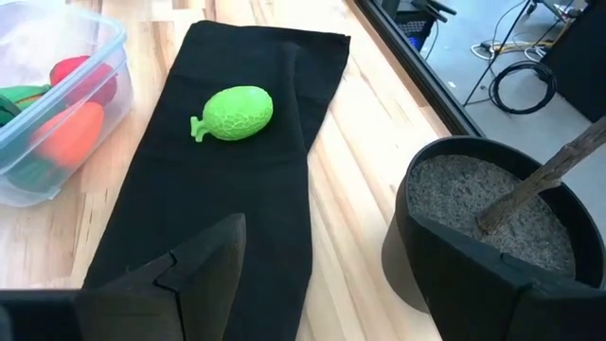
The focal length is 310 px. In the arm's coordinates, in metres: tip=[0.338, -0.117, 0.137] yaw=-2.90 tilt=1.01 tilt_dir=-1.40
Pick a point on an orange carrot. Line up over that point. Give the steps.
Orange carrot: at (66, 134)
Going straight down, the gripper lands at: (293, 317)
Error right in the image ≈ -0.188 m
Error up in the image ≈ 0.119 m
Image right, in the arm's axes = (cos(yaw), sin(yaw)) = (cos(-2.90), sin(-2.90)) = (-0.971, -0.239)
Image up, in the arm's axes = (-sin(yaw), cos(yaw)) = (0.239, -0.971)
Move = error right · image right + error up · image up = -0.188 · (-0.971, -0.239) + 0.119 · (0.239, -0.971) = (0.211, -0.071) m
Goal = tip + move = (0.338, -0.117) + (0.211, -0.071) = (0.549, -0.188) m
Distance to move = √(0.211² + (-0.071)²) = 0.223 m
Already lined up (within 0.02 m)? 0.223 ≥ 0.02, so no
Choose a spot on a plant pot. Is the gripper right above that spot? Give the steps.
Plant pot: at (483, 227)
Going straight down, the gripper lands at: (293, 317)
Error right in the image ≈ 0.110 m
Error up in the image ≈ 0.038 m
Image right, in the arm's axes = (cos(yaw), sin(yaw)) = (cos(-2.90), sin(-2.90)) = (-0.971, -0.239)
Image up, in the arm's axes = (-sin(yaw), cos(yaw)) = (0.239, -0.971)
Move = error right · image right + error up · image up = 0.110 · (-0.971, -0.239) + 0.038 · (0.239, -0.971) = (-0.098, -0.063) m
Goal = tip + move = (0.338, -0.117) + (-0.098, -0.063) = (0.240, -0.180) m
Distance to move = √((-0.098)² + (-0.063)²) = 0.117 m
Lined up (within 0.02 m)? 0.117 ≥ 0.02, so no
